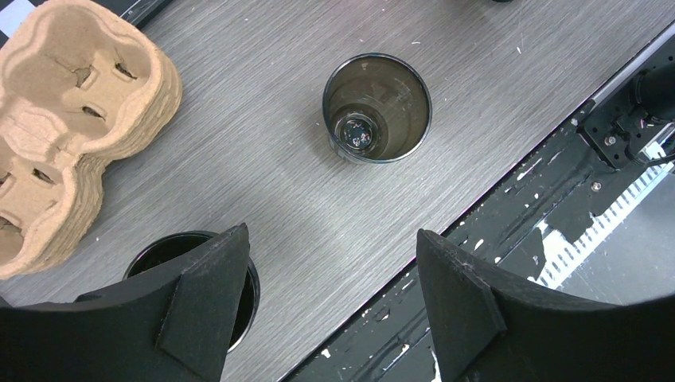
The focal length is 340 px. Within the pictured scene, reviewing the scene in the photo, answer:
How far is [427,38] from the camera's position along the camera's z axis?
0.380 m

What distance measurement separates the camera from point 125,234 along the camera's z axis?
325 mm

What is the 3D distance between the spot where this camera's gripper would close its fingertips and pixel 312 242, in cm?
20.2

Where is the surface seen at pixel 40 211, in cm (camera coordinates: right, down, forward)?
(-24.3, 1.5, 27.8)

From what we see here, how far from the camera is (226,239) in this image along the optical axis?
0.125m

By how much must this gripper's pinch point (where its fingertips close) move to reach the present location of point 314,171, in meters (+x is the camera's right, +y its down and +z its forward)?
(-0.021, -0.040, 0.204)

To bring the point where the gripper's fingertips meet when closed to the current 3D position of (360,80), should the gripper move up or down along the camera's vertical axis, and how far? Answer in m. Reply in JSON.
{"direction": "up", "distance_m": 0.116}

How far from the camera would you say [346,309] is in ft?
1.142

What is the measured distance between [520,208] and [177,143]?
369mm

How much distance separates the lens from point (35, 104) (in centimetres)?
25.7

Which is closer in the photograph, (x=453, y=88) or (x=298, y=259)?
(x=298, y=259)

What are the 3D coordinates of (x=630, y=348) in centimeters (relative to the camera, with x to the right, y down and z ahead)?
(3.9, 2.1, 4.5)

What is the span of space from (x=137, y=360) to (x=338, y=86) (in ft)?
0.844

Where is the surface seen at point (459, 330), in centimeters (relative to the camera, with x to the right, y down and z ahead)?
(3.5, 3.9, 9.7)

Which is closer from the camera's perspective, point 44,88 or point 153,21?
point 44,88

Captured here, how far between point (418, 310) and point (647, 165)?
318mm

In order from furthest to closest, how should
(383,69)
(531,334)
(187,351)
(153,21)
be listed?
1. (153,21)
2. (383,69)
3. (187,351)
4. (531,334)

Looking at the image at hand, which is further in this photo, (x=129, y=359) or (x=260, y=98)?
(x=260, y=98)

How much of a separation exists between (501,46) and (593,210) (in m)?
0.215

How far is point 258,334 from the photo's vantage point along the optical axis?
1.099 ft

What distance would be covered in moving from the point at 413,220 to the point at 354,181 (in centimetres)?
7.5

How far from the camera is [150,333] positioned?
7.1 cm

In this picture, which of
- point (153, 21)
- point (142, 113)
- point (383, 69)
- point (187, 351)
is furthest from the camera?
point (153, 21)

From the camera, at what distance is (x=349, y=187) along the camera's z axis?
357 mm

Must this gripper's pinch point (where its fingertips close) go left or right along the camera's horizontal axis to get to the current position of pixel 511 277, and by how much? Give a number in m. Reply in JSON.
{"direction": "right", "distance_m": 0.049}

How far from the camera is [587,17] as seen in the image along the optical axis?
0.410 m

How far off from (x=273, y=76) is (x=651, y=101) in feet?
1.377
